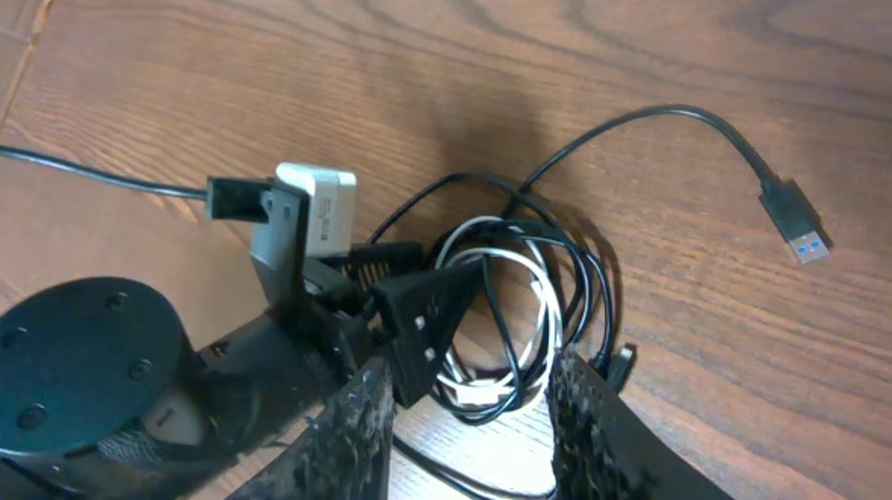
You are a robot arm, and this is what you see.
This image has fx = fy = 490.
For the next grasp on the black USB plug, shift left or shift right?
right
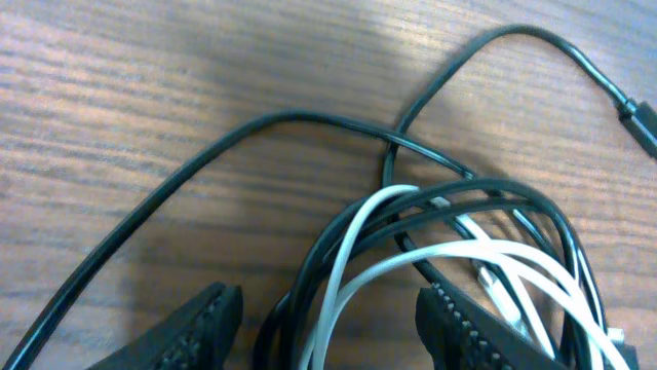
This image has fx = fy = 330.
For the next grasp on the black plug at 638,116, shift left or shift right?
right
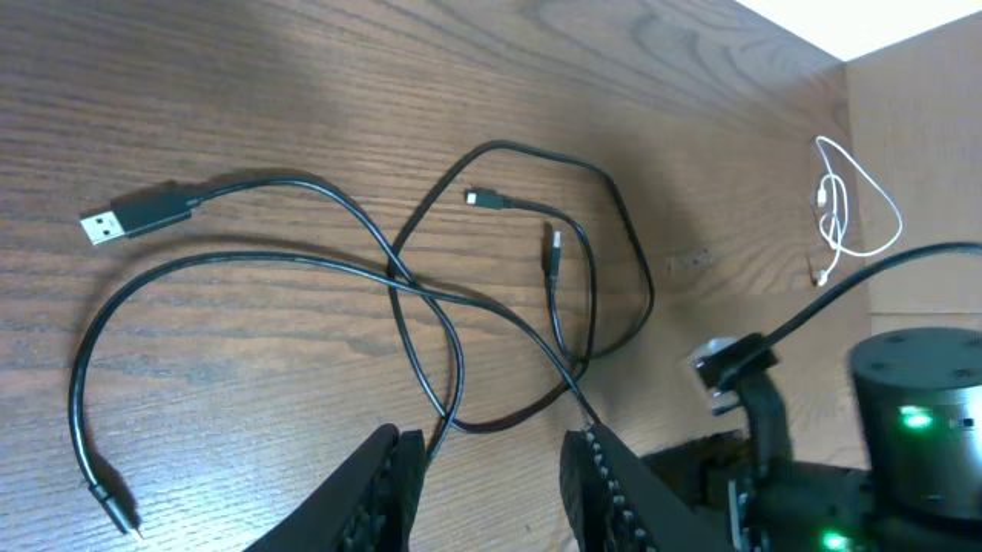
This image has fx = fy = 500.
For the next grasp on the black USB plug at 144,212, shift left or shift right?
left
